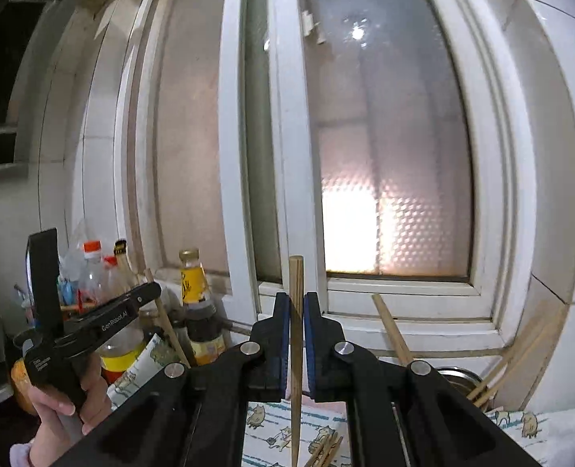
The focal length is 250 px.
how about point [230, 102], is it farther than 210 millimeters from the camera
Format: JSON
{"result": true}
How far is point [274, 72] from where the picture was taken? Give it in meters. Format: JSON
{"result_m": 0.31}
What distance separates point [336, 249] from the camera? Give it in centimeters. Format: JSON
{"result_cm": 40}
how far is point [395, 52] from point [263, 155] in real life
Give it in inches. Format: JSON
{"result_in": 11}
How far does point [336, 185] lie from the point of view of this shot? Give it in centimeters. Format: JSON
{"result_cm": 38}
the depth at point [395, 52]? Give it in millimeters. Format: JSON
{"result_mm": 293}
